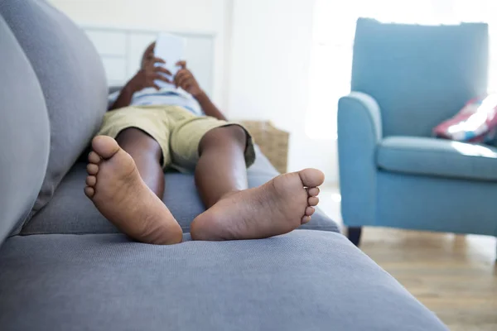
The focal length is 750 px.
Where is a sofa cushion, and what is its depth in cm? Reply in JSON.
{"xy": [176, 199], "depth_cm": 144.8}
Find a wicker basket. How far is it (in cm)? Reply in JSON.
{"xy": [270, 142], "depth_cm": 290.1}
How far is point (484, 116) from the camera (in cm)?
247.3
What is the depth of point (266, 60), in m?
3.59
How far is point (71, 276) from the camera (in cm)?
104.2
